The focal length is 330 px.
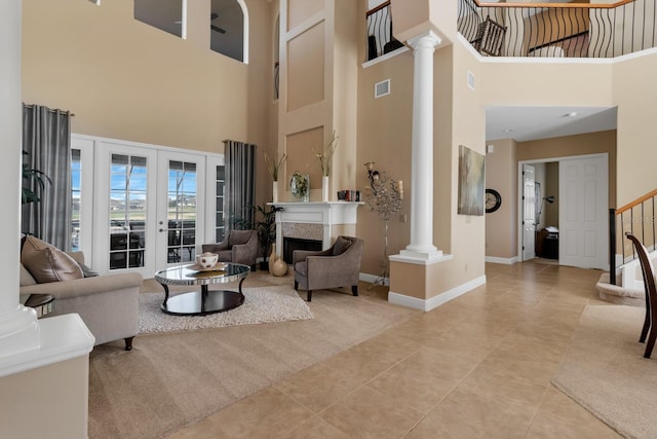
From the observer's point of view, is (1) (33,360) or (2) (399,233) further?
(2) (399,233)

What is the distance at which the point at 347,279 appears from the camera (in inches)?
183

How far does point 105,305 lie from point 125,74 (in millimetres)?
4470

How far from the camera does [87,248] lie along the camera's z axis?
17.3ft

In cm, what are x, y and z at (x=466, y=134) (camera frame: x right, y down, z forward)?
(207, -128, 498)

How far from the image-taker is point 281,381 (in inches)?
92.8

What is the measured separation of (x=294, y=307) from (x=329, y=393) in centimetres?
190

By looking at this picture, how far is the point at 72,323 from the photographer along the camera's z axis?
4.90 feet

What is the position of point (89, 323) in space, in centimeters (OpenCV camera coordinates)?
(-186, 81, 259)

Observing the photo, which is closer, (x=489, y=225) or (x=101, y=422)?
(x=101, y=422)

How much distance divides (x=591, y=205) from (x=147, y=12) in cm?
990

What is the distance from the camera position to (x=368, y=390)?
7.40ft

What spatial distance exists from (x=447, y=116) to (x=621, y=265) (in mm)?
3387

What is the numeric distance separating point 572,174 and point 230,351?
790 cm

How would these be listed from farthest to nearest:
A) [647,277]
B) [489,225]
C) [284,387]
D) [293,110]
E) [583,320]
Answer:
1. [489,225]
2. [293,110]
3. [583,320]
4. [647,277]
5. [284,387]

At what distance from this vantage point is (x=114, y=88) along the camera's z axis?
17.7 feet

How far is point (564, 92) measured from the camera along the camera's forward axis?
17.6 ft

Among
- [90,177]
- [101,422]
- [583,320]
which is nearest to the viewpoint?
[101,422]

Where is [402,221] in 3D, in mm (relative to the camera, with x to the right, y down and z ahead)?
(1189, 33, 5309)

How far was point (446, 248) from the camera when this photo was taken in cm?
469

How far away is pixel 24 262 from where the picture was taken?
8.34 ft

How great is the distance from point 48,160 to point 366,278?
5.06 m

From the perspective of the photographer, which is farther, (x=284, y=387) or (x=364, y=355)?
(x=364, y=355)
